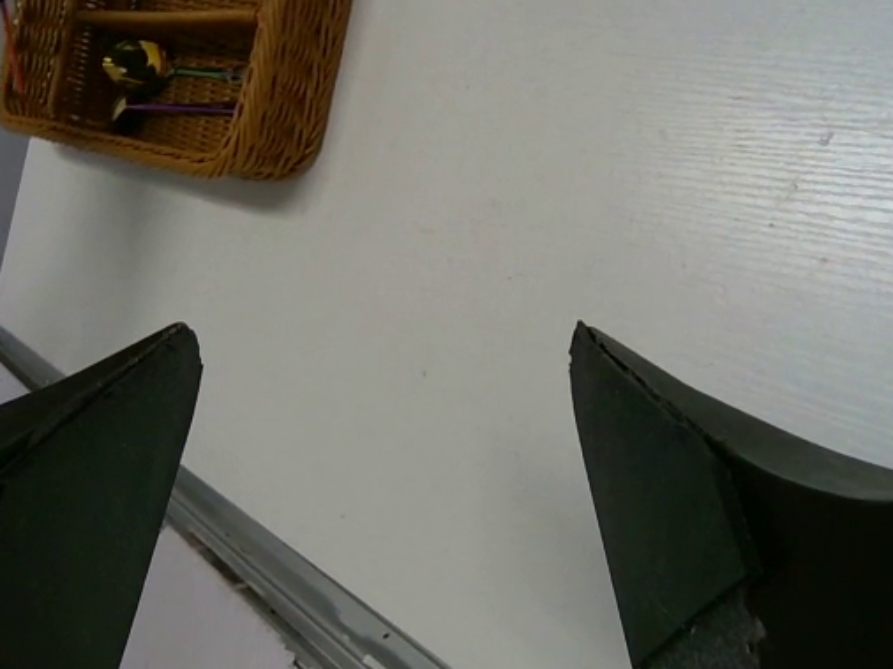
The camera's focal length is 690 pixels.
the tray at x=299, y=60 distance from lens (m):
0.424
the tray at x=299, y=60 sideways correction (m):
0.066 to the left
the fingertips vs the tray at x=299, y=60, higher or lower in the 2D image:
lower
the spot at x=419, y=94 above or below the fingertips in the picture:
above
